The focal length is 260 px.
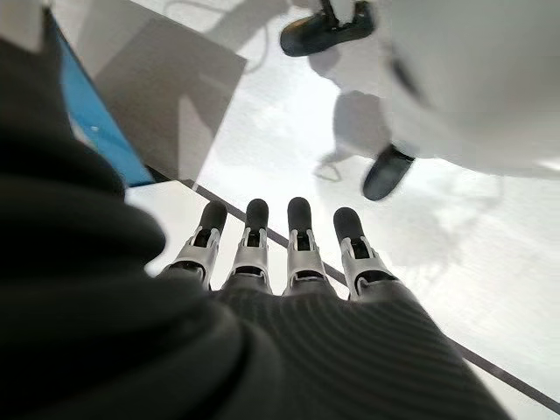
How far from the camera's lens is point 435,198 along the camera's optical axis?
47.2 cm

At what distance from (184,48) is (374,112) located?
0.434 m

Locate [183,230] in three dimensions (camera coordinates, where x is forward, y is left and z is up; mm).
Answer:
(414, 119, -31)

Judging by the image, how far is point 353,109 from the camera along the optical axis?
0.493m

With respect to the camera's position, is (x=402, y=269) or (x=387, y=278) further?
(x=402, y=269)

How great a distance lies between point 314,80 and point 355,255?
493 mm

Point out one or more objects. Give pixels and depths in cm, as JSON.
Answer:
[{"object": "floor", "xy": [489, 288], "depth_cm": 45.7}]

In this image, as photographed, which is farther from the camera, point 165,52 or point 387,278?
point 165,52

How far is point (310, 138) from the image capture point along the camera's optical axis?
0.529 metres

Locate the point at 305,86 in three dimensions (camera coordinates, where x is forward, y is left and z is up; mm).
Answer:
(516, -94, 247)

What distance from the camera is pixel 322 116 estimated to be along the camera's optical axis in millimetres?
515

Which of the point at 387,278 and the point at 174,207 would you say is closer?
the point at 387,278

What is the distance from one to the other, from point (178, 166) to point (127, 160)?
214 millimetres

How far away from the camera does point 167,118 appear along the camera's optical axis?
2.036 ft

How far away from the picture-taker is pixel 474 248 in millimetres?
459

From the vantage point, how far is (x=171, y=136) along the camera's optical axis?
623 millimetres

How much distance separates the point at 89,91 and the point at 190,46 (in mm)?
353

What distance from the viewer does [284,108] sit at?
21.07 inches
